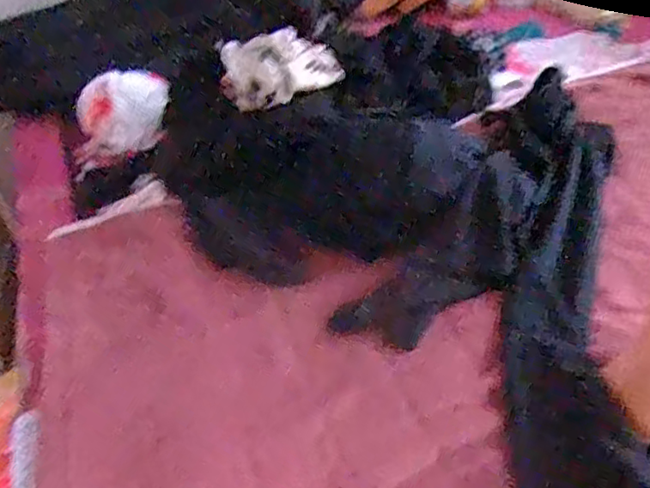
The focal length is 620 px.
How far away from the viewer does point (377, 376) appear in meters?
0.785

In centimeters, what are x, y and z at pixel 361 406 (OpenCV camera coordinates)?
(4.5, 19.9, 75.2)

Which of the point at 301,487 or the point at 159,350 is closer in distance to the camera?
the point at 301,487

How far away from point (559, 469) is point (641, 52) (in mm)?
1004

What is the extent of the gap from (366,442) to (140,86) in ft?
2.850

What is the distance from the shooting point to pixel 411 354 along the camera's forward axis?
31.57 inches

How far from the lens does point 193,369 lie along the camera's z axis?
78.1 centimetres

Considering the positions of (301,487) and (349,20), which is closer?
(301,487)

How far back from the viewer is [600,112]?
1.158 meters

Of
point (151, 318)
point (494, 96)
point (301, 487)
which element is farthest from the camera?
point (494, 96)

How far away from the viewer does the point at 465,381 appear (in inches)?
29.77

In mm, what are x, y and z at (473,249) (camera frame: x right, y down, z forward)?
(217, 8, 897)

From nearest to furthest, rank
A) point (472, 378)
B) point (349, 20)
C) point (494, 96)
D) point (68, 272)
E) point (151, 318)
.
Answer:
point (472, 378) → point (151, 318) → point (68, 272) → point (494, 96) → point (349, 20)

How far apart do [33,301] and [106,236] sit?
15.3 cm

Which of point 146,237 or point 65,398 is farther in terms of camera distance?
point 146,237

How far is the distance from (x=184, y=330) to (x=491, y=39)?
979mm

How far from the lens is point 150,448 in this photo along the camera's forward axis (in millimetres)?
688

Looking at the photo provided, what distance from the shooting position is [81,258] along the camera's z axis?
0.993m

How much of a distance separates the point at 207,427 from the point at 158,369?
0.107 meters

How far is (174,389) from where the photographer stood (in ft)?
2.465

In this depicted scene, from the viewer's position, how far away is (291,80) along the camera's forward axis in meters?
0.988

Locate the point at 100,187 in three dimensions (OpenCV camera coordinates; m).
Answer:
(-0.451, -0.113, 1.238)

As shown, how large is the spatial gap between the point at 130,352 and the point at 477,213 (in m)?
0.539
